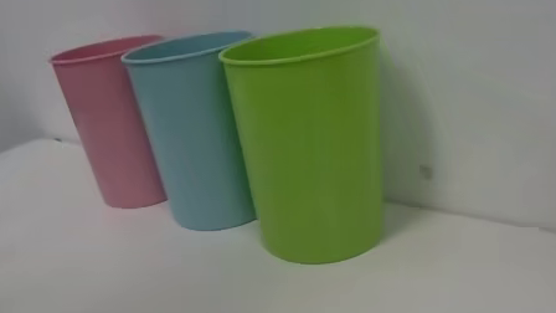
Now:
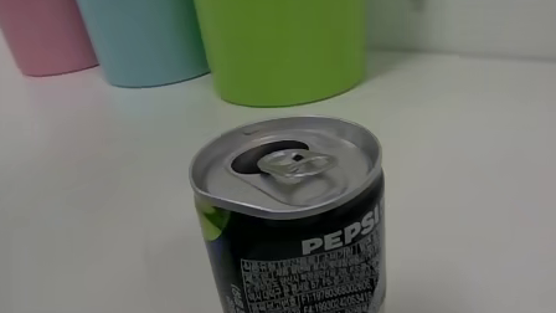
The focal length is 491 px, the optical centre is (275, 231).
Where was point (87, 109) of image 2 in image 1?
[160, 251]
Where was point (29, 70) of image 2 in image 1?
[111, 202]
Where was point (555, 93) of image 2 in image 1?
[532, 267]
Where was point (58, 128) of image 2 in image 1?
[138, 270]
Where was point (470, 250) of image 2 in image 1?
out of view
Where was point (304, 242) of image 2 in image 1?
out of view
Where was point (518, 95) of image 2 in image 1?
[502, 266]
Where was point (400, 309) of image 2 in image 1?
out of view
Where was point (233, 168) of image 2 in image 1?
out of view
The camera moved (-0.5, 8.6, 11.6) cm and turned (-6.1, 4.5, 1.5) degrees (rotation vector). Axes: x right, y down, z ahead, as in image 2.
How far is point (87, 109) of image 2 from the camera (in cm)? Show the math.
Match in image 1: (160, 251)
Lens distortion: small
With the camera's turn undone = (160, 251) rotated by (6.1, -4.5, -1.5) degrees = (118, 202)
Shift in y = 202 - 109 = 93 px
Pixels from centre = 202 - 231 = -29 px
Depth = (focal length * move down - pixels from centre * move ahead) / shift = (491 * 8.6 - (-29) * 11.6) / 93 = (4222.6 - (-336.4)) / 93 = 4559 / 93 = 49.0 cm
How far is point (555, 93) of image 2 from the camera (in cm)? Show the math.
Match in image 1: (532, 267)
Lens distortion: small
With the camera's turn undone = (532, 267) rotated by (6.1, -4.5, -1.5) degrees = (485, 208)
Shift in y = 208 - 93 = 115 px
Pixels from centre = 208 - 231 = -23 px
Depth = (focal length * move down - pixels from centre * move ahead) / shift = (491 * 8.6 - (-23) * 11.6) / 115 = (4222.6 - (-266.8)) / 115 = 4489.4 / 115 = 39.0 cm
